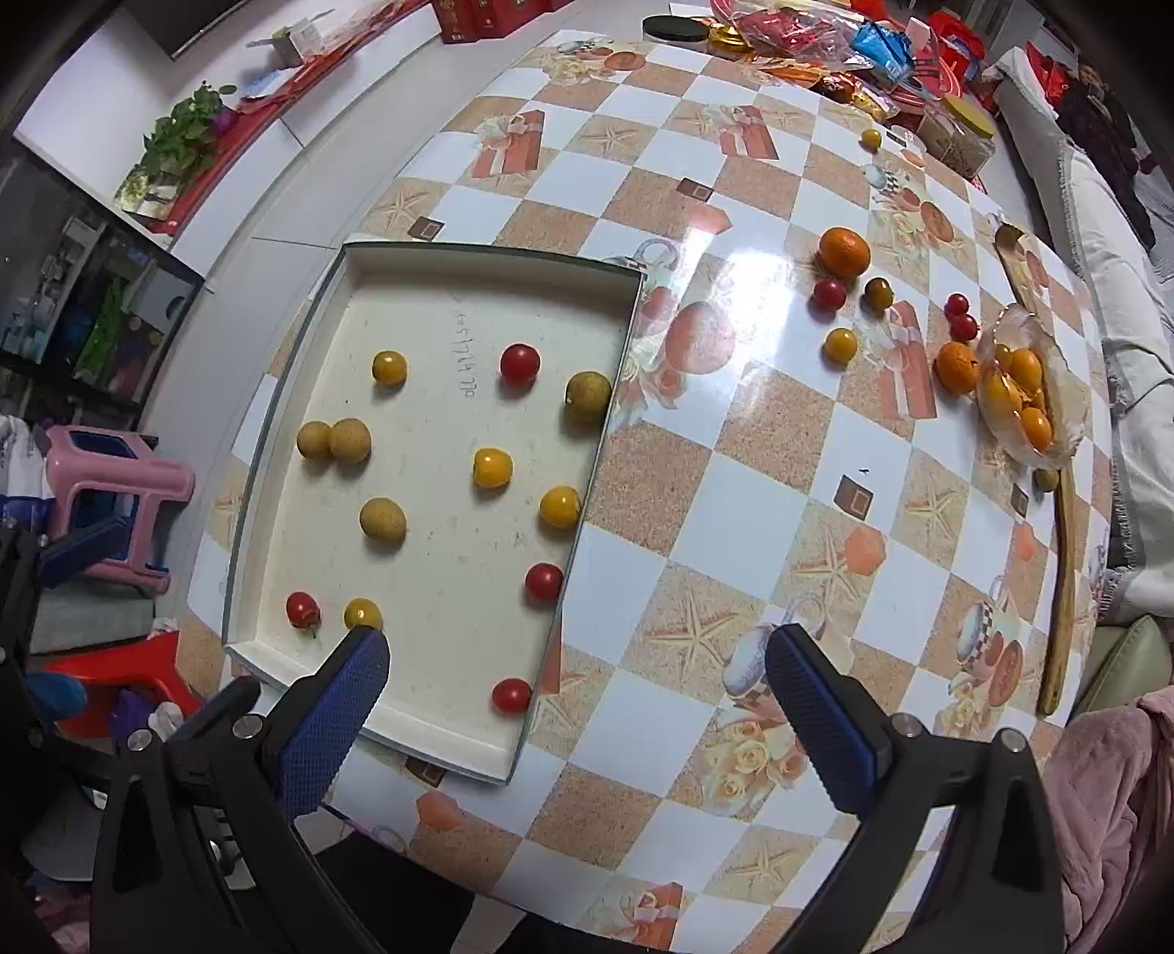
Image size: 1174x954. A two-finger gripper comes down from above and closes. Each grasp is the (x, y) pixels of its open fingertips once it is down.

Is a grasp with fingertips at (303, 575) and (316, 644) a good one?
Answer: Yes

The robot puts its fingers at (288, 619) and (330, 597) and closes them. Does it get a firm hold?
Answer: Yes

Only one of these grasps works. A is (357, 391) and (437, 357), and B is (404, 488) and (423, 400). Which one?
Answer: A

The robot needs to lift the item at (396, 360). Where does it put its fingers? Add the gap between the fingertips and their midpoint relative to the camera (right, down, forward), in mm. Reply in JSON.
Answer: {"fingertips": [[373, 400], [419, 346]], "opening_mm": 44, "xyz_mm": [-112, -80, 258]}

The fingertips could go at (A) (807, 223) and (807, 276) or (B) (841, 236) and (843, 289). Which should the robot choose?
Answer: B

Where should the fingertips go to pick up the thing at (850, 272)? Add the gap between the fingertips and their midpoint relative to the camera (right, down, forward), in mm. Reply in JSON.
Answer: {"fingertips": [[804, 241], [872, 270]], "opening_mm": 57, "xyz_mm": [188, -175, 247]}

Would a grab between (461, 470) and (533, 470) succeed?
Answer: Yes

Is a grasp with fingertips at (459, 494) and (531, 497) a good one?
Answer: No

